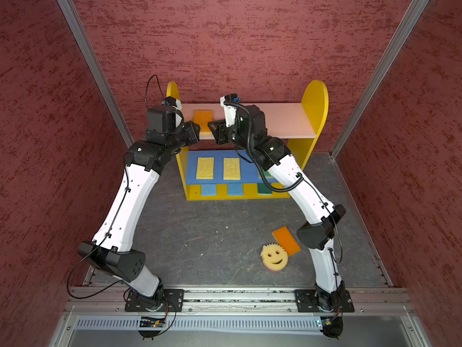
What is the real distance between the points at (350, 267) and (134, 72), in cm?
121.1
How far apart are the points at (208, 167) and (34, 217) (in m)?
0.608
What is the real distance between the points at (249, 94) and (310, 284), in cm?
83.9
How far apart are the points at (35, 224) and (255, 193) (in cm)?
82.5
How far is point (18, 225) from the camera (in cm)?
56.9
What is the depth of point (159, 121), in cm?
48.6
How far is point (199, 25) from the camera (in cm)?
76.7
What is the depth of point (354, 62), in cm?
88.3
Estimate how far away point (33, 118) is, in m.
0.611
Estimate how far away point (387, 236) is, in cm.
87.0
